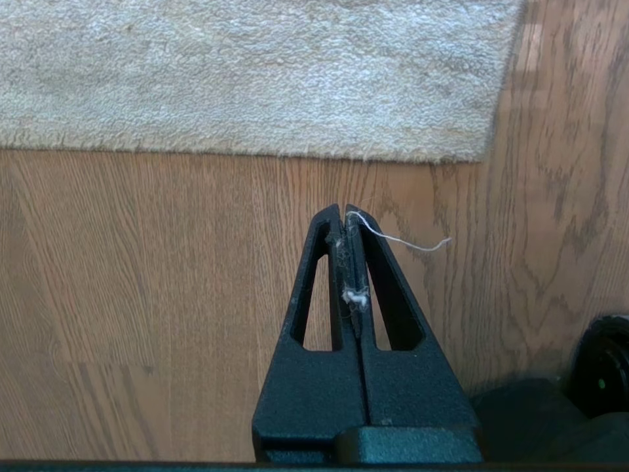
Q1. How far is the point at 266,84 from me, looking through this camera, in inches?
A1. 15.4

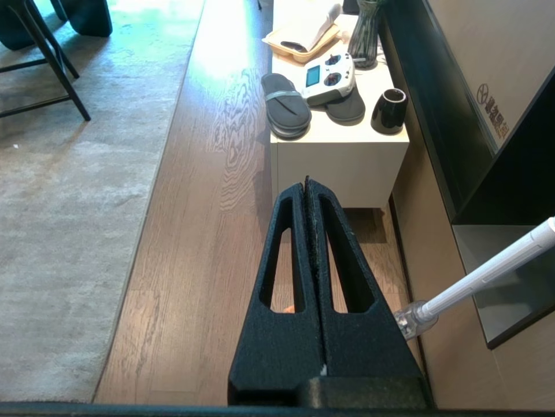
Q2. How far is the point at 110,104 from me, looking through this camera, in inches?
A2. 68.6

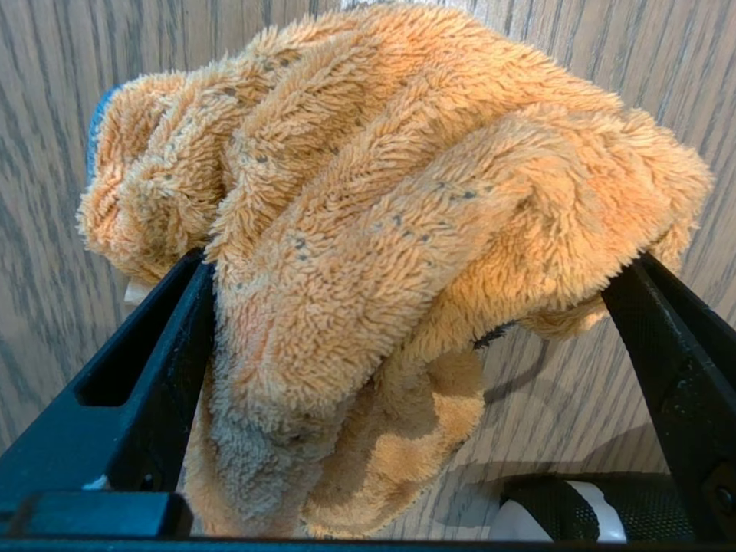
Q3. How far is the point at 305,212 from me, looking through this camera, in inches?
A3. 3.4

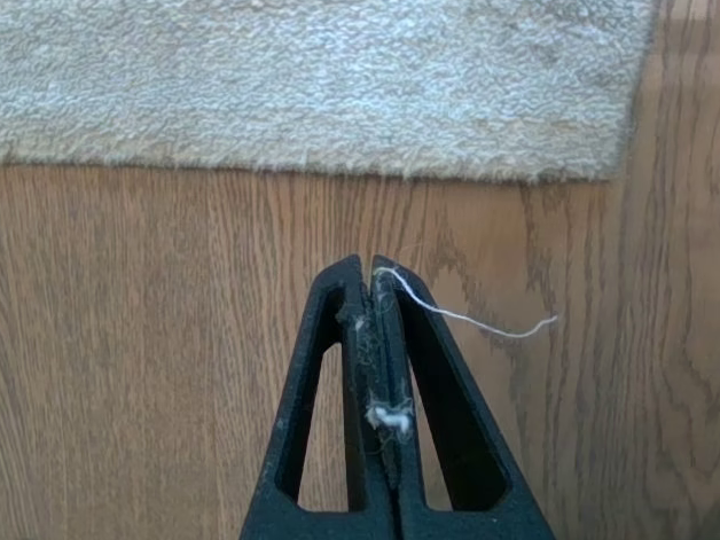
Q4. How far is the point at 279,154 from me, looking through this camera, in inches?
A4. 16.1

